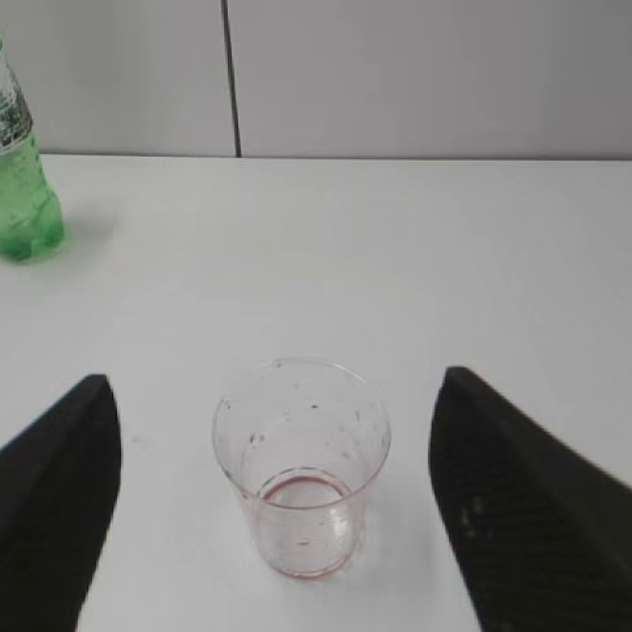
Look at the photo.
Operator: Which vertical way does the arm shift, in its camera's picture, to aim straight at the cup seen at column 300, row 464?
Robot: down
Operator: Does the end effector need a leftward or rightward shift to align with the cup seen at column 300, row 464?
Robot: right
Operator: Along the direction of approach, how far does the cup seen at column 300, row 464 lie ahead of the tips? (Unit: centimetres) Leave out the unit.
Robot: 18
